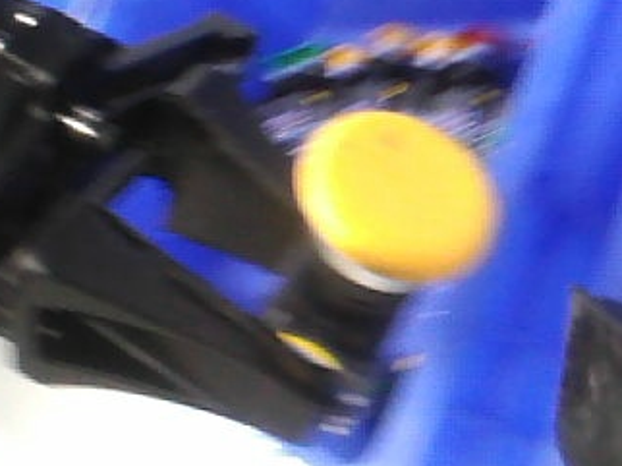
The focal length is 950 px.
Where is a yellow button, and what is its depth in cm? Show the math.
Location: (398, 198)
Endpoints: (308, 143), (487, 251)
Apparent span = sqrt((487 - 308)^2 + (251 - 143)^2) = 209 px
Physical span: about 3.9 cm
Distance = focal length * physical span / apparent span = 950 * 3.9 / 209 = 17.7 cm
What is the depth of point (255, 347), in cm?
20.7
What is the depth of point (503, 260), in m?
0.276
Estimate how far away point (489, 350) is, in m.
0.280
